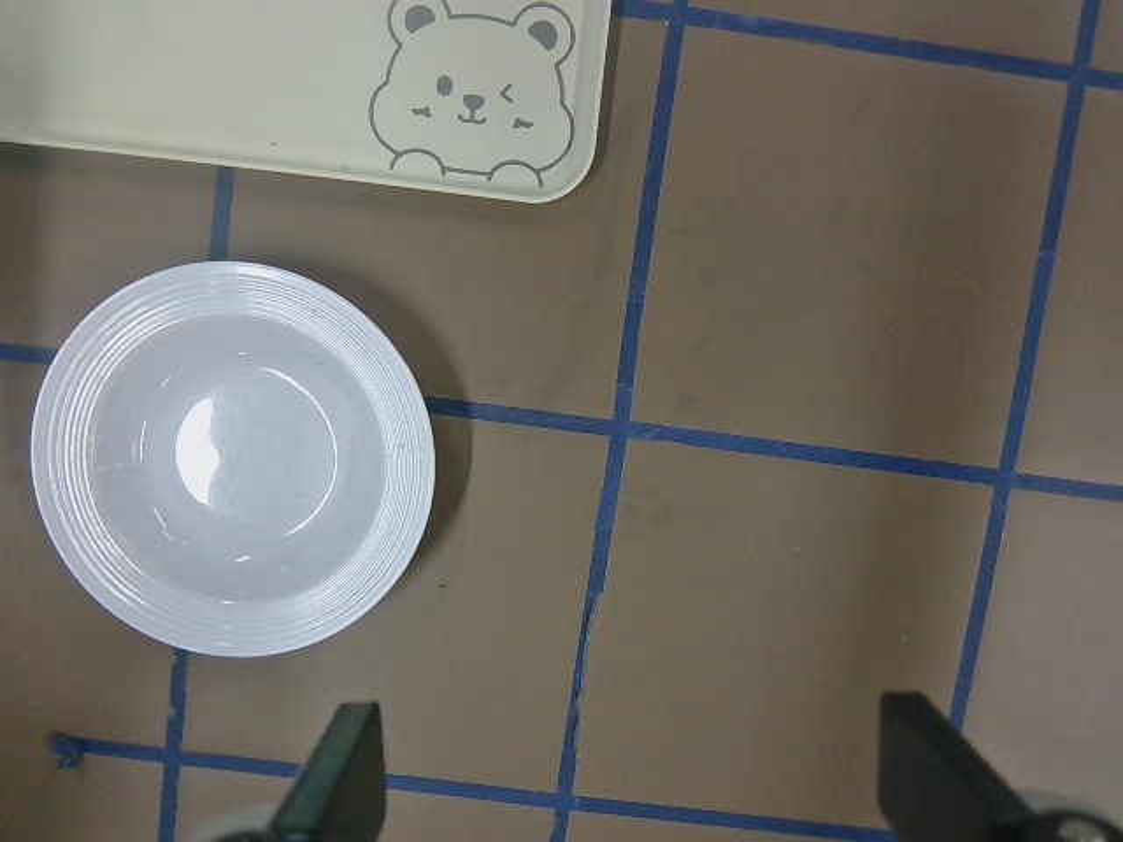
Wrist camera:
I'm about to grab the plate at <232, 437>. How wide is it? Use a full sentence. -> The plate at <232, 437> is roughly 220mm across.
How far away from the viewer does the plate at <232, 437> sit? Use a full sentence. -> The plate at <232, 437> sits 476mm from the camera.
